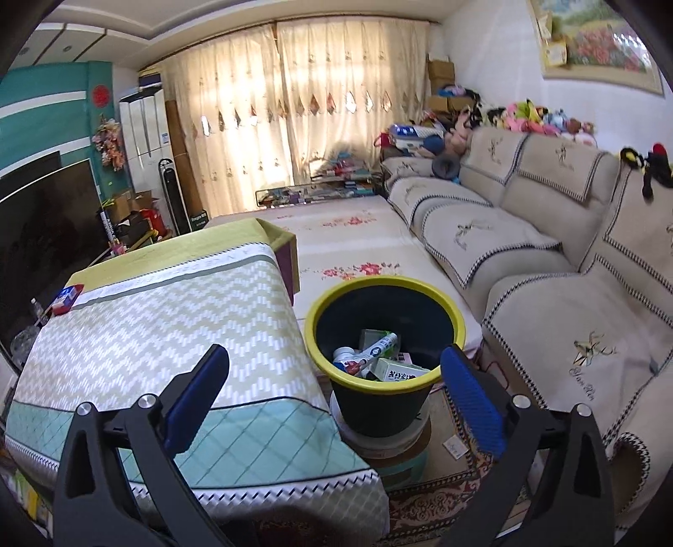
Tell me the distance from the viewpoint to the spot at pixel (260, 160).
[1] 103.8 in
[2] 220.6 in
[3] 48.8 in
[1] 103.8 in
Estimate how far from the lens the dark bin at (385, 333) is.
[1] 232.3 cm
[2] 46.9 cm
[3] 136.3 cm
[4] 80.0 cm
[2] 46.9 cm
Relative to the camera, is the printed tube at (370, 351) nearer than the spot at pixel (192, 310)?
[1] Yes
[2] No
[2] No
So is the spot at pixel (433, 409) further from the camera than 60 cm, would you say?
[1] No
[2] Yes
[2] Yes
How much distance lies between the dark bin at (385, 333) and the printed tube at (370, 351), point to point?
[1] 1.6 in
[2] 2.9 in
[2] 2.9 in
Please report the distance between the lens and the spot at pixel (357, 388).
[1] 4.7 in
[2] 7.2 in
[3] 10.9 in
[3] 10.9 in
